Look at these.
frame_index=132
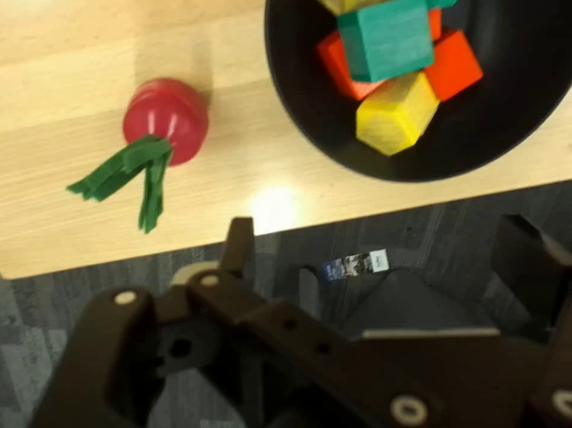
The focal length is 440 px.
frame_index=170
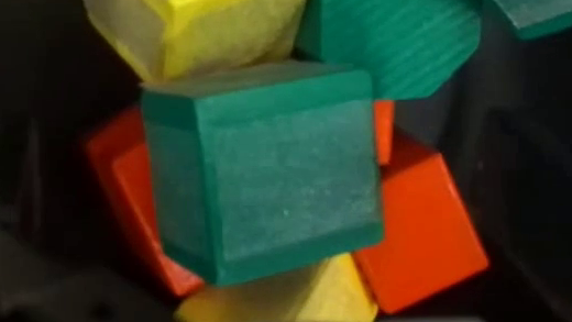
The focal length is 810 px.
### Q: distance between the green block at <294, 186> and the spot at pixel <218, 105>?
approx. 2.4 centimetres

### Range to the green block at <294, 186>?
approx. 16.1 centimetres

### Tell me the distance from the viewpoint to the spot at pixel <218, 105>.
approx. 14.8 centimetres

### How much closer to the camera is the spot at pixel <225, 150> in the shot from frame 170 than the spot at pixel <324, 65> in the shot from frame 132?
12.8 centimetres

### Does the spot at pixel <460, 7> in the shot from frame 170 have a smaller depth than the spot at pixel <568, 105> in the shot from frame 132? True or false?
true

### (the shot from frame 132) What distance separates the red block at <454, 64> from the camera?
approx. 25.9 centimetres

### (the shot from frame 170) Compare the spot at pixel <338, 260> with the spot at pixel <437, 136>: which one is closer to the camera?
the spot at pixel <338, 260>

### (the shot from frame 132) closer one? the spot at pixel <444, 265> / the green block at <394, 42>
the green block at <394, 42>

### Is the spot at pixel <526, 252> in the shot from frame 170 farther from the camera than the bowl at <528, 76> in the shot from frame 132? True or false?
false

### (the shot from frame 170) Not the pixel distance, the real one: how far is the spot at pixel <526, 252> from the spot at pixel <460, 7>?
approx. 5.8 centimetres

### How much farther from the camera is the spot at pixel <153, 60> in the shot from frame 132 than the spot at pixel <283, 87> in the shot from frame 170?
14.4 centimetres

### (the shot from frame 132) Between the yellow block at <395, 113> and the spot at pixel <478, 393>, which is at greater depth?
the yellow block at <395, 113>

